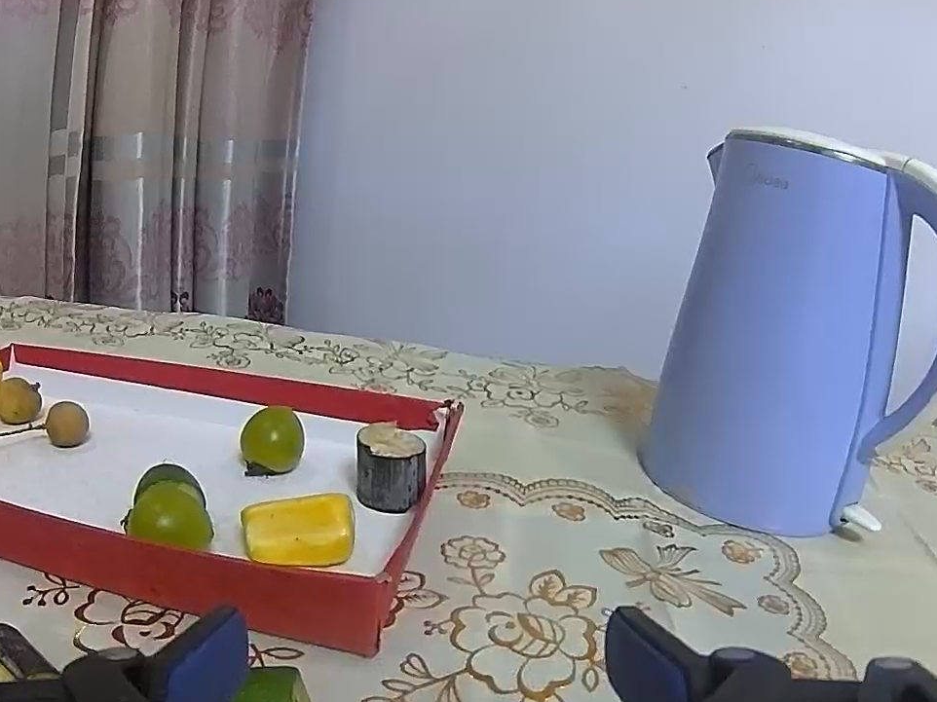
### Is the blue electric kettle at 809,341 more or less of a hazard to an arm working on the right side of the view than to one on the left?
more

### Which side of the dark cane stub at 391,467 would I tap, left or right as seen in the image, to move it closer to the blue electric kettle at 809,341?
left

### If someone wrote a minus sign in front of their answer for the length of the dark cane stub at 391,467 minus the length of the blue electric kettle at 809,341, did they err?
no

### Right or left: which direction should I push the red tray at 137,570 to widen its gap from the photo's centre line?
left

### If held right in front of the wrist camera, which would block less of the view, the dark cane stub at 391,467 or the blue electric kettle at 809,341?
the dark cane stub

